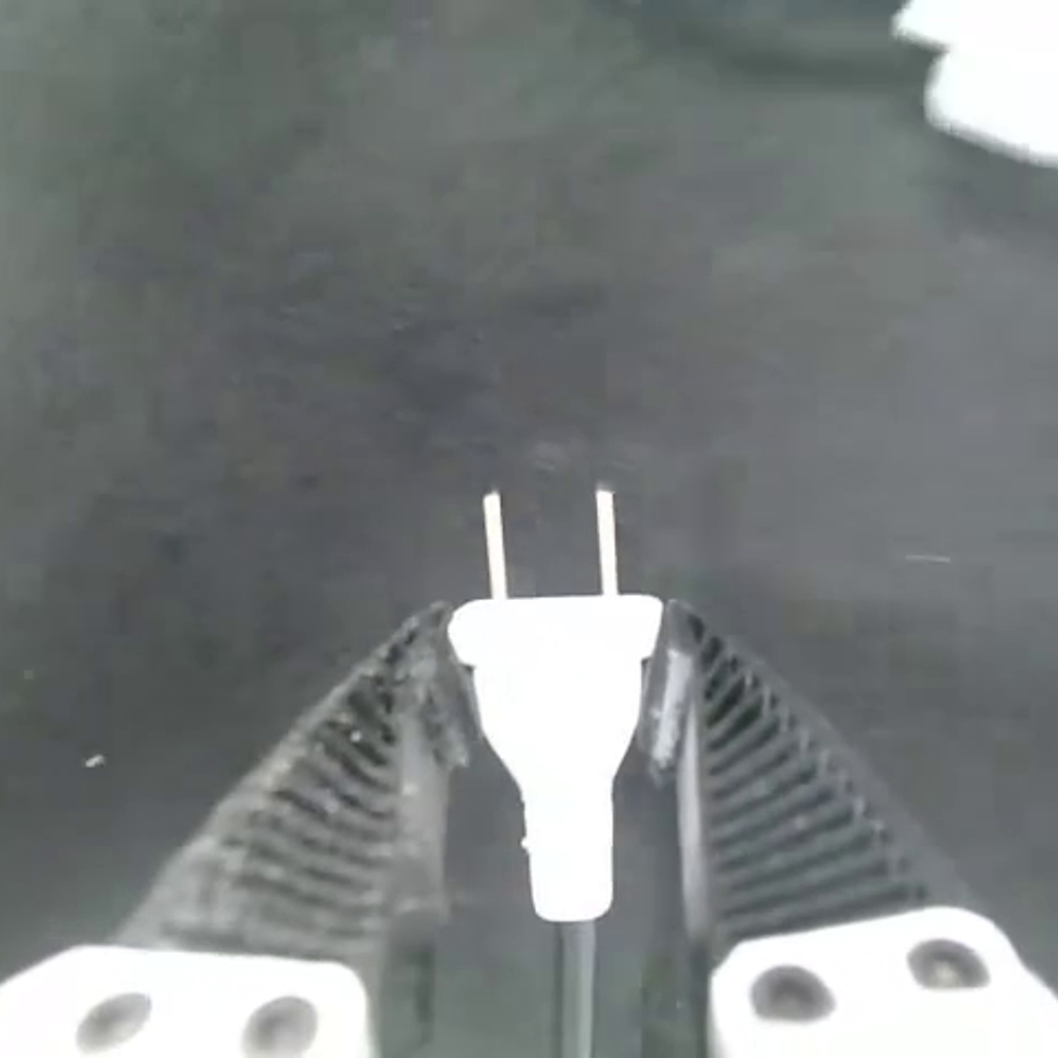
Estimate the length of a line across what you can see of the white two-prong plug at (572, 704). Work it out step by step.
Actual size ≈ 2.0 cm
Opposite edges: (475, 688), (638, 716)
Apparent size = √((638 - 475)² + (716 - 688)²) = 165 px
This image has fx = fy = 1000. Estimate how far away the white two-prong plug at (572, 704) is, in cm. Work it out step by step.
Distance from the camera = focal length × actual size / apparent size = 1000 × 2.0 / 165 = 12.1 cm
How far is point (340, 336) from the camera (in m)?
0.136
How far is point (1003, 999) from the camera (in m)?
0.073
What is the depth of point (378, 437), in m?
0.137
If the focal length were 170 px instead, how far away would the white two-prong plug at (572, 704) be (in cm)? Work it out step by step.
Distance from the camera = focal length × actual size / apparent size = 170 × 2.0 / 165 = 2.1 cm
